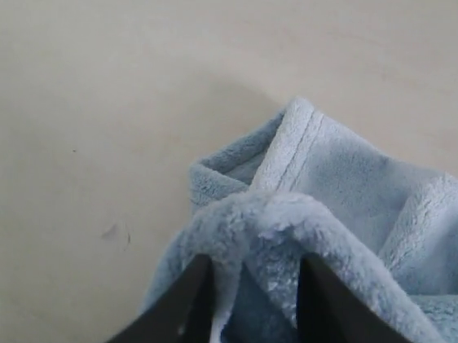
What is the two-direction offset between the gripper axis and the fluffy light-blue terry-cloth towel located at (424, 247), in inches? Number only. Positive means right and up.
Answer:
3.3, -1.2
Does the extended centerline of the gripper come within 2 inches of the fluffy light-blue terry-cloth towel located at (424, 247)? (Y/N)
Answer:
N.
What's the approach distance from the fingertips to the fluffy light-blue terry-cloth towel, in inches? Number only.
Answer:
2.9
